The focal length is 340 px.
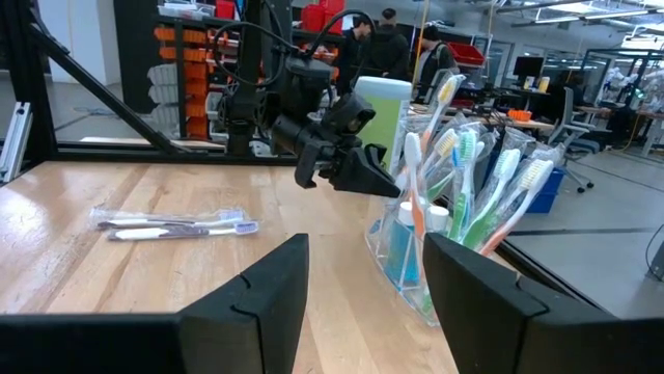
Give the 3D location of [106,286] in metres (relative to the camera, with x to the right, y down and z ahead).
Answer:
(-0.230, 0.100, 0.339)

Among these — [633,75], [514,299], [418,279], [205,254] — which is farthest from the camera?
[633,75]

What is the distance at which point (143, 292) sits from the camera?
13.26 inches

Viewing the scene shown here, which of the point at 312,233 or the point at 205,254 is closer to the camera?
the point at 205,254

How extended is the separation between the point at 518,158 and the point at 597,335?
9.20 inches

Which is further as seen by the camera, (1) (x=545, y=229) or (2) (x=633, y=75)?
(2) (x=633, y=75)

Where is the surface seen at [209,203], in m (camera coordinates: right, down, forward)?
(-0.199, 0.025, 0.540)

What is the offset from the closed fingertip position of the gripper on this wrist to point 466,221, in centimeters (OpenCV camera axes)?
(10.2, 1.1, 17.5)

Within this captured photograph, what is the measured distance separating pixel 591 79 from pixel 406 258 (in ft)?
18.992

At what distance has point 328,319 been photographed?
0.332 meters

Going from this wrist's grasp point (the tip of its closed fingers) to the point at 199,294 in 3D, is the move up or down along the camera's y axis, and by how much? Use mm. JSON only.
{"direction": "down", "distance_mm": 92}

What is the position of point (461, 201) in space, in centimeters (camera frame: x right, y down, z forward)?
(10.7, 1.1, 28.0)

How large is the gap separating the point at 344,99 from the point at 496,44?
5.157m

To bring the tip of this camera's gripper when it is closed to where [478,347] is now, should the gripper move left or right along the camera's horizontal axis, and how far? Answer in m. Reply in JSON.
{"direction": "right", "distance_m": 0.022}

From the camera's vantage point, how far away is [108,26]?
395.2cm

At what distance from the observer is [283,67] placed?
0.444 metres

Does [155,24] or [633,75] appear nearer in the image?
[155,24]

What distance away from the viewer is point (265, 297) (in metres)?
0.065

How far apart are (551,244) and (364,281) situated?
2.560 m

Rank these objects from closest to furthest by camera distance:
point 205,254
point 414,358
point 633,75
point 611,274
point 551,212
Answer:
point 414,358
point 205,254
point 611,274
point 551,212
point 633,75

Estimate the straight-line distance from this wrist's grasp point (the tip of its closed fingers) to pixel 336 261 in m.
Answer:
0.329

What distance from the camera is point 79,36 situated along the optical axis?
393.7 cm

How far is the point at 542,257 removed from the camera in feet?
7.361

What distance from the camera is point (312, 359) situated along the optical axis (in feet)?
0.940

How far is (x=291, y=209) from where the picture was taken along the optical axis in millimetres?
553

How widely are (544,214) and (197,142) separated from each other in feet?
10.092

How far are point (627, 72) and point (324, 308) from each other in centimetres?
606.8
